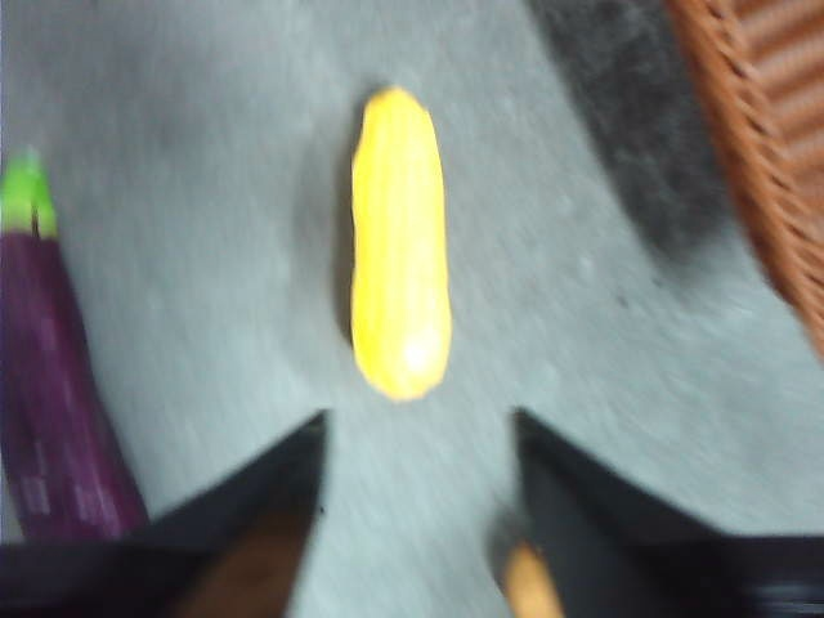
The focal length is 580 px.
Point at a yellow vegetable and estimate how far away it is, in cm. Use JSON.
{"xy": [401, 246], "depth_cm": 24.3}
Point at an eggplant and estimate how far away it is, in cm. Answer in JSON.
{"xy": [58, 401], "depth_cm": 21.7}
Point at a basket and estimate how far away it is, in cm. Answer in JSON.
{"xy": [766, 143], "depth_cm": 25.5}
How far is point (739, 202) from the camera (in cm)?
26.5
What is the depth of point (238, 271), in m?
0.27
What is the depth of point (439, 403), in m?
0.29
